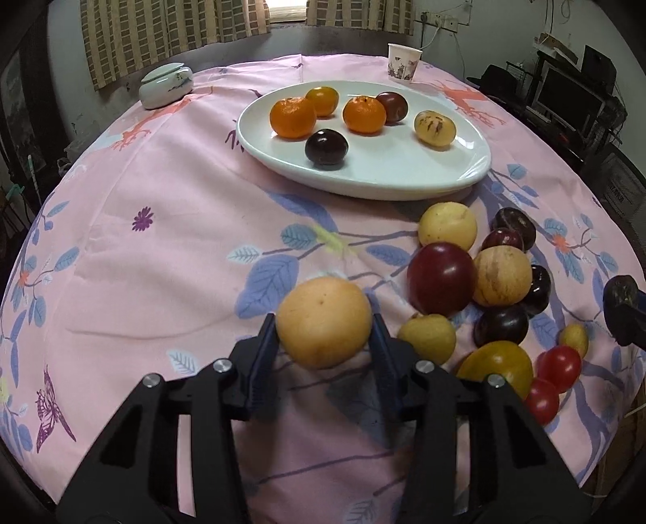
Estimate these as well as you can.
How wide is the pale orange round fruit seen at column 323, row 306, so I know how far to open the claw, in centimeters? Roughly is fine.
4 cm.

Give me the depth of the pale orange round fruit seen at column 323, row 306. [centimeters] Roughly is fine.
10 cm.

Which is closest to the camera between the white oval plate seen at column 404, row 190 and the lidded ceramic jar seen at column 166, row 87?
The white oval plate.

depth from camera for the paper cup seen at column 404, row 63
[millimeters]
365 mm.

